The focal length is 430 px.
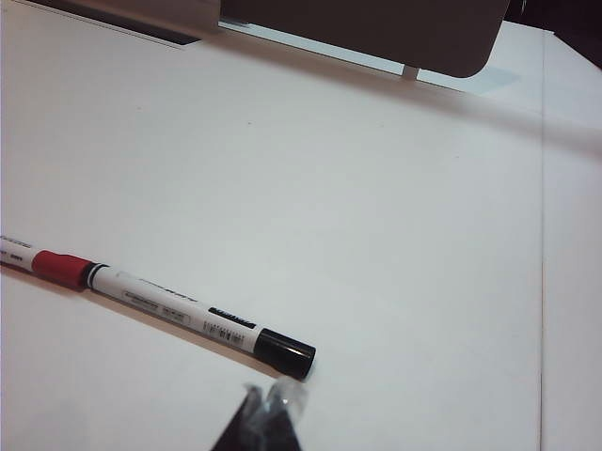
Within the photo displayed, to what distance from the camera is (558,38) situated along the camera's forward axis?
1081mm

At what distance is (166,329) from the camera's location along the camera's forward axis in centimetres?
24.2

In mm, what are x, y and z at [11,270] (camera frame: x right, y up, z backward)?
(-179, -28, -260)

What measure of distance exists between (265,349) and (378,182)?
8.91 inches

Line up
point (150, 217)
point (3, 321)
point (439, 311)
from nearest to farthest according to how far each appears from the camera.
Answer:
1. point (3, 321)
2. point (439, 311)
3. point (150, 217)

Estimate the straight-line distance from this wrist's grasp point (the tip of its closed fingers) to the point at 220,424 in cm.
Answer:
12.7

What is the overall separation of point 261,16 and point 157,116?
34.4cm

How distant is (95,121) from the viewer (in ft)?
1.39

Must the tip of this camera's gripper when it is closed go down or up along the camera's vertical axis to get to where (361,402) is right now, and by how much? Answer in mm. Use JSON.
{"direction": "down", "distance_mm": 56}

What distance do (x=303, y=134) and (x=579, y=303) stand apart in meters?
0.30

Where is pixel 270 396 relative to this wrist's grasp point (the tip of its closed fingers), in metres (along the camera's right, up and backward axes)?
(-0.010, -0.051, -0.123)

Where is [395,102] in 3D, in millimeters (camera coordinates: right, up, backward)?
(120, 164, -579)

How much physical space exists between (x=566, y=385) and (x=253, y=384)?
0.18 metres

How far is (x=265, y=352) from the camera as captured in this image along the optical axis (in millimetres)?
228

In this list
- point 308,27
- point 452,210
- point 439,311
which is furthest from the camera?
point 308,27

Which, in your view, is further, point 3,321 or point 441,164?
point 441,164

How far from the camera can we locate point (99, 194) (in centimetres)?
33.3

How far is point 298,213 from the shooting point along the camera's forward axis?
1.144 feet

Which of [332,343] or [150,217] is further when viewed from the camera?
[150,217]

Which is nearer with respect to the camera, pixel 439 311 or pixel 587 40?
pixel 439 311

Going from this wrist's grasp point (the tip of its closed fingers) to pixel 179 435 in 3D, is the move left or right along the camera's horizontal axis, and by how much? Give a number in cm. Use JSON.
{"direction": "left", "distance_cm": 5.0}

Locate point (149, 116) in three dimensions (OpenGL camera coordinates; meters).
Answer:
(-0.165, 0.114, -0.451)

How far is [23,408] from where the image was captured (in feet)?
0.65

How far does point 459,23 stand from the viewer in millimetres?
593

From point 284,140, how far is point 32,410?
32.4 cm

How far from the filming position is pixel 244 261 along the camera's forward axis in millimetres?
295

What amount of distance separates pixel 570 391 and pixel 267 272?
0.637ft
